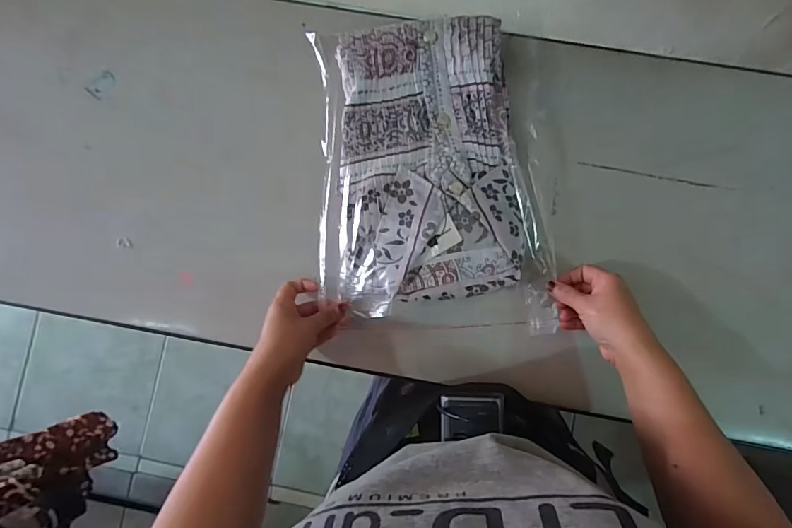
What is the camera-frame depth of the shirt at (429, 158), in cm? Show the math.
Edge pixels: (422, 20), (435, 299)
Real span across the view ≈ 32.0 cm
Span in pixels = sqrt((435 - 422)^2 + (299 - 20)^2) = 279 px
Focal length ≈ 440 px
Distance from the camera = focal length * real span / span in pixels = 440 * 32.0 / 279 = 50.5 cm
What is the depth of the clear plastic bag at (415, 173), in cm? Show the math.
Edge pixels: (437, 18), (437, 302)
Real span across the view ≈ 33.3 cm
Span in pixels = 302 - 18 = 284 px
Distance from the camera = focal length * real span / span in pixels = 440 * 33.3 / 284 = 51.6 cm
